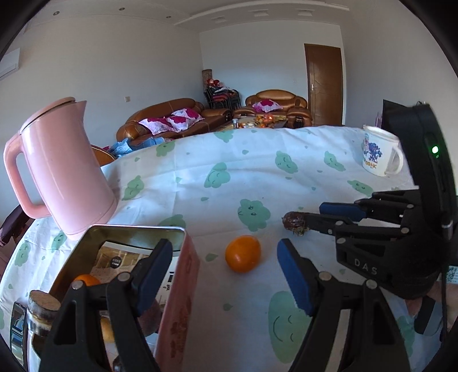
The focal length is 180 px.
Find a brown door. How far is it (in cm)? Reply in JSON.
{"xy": [325, 84], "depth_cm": 293.3}
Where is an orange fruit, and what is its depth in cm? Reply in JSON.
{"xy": [242, 253], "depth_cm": 15.3}
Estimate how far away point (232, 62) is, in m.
3.384
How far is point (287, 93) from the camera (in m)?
3.101
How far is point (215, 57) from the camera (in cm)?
342.1
